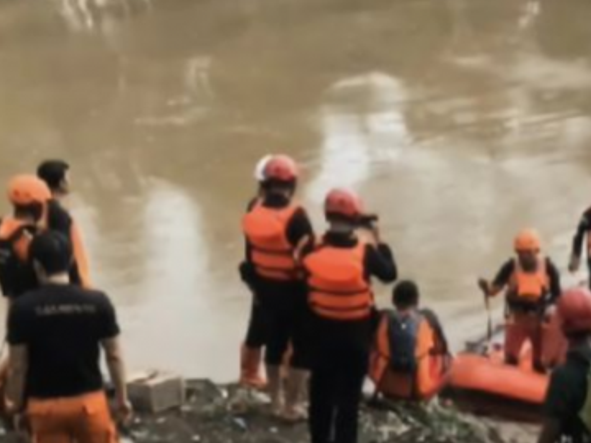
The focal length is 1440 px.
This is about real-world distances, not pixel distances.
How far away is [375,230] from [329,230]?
0.61 meters

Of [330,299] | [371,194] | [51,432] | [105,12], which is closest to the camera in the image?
[51,432]

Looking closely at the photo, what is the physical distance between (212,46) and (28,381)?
16.8 m

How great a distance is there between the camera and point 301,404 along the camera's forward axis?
317 inches

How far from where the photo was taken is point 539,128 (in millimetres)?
17146

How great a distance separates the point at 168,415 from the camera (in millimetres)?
7828

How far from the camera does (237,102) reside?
1864 centimetres

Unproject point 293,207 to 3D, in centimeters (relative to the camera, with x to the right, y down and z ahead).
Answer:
(-1, -7, 730)

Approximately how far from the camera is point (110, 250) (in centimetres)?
1319

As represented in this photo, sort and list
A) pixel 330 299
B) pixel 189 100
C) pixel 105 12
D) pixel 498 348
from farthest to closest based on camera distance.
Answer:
pixel 105 12 > pixel 189 100 > pixel 498 348 > pixel 330 299

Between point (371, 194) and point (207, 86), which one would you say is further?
point (207, 86)

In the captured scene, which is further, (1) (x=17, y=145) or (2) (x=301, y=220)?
(1) (x=17, y=145)

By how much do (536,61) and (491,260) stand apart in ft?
29.0

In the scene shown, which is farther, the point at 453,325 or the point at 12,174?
the point at 12,174

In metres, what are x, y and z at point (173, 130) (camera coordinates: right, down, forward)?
(-1.44, -1.08, 17.34)

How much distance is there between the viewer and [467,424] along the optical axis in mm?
8547

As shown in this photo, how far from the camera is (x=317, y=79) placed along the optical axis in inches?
783

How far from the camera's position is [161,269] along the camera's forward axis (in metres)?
12.6

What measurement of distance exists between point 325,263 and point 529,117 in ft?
37.3

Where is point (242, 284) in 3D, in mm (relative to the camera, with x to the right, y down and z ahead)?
(-446, 531, 12169)

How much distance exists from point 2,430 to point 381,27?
16.8 metres

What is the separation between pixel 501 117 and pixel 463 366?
28.1 ft

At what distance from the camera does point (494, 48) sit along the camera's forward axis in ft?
71.8
